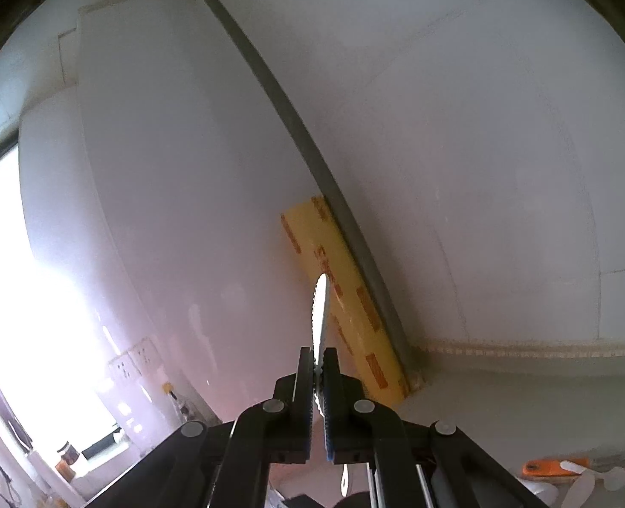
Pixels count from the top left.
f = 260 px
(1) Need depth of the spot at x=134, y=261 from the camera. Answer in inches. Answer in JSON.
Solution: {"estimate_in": 17.7}
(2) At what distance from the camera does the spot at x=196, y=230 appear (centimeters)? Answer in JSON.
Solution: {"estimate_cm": 46.3}
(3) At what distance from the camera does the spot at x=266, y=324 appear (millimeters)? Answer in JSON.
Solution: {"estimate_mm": 465}
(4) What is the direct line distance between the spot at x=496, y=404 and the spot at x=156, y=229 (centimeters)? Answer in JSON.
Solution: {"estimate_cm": 72.3}
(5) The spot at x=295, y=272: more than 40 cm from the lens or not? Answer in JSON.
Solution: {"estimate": true}
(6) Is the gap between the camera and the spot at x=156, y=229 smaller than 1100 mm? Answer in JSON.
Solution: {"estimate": true}
